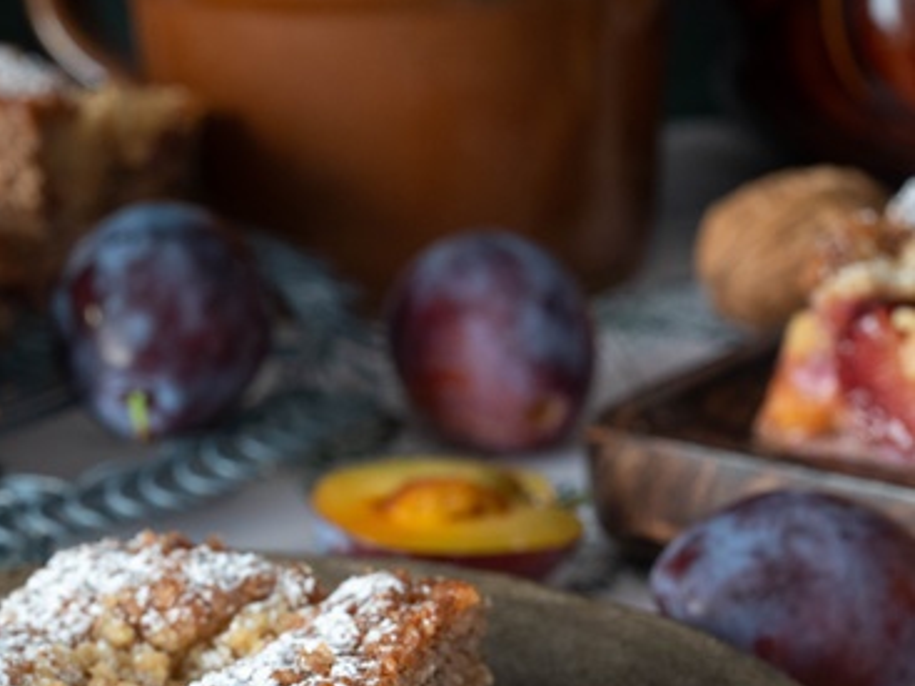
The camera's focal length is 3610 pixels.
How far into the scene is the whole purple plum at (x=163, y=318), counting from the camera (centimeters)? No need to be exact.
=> 67 cm
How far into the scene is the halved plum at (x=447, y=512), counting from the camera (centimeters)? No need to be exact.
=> 62 cm
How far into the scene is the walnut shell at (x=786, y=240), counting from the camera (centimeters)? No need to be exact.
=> 73 cm
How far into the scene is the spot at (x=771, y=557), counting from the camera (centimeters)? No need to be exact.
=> 58 cm
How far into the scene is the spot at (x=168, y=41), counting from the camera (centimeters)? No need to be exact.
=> 78 cm
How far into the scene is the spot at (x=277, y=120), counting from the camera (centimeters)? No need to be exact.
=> 77 cm
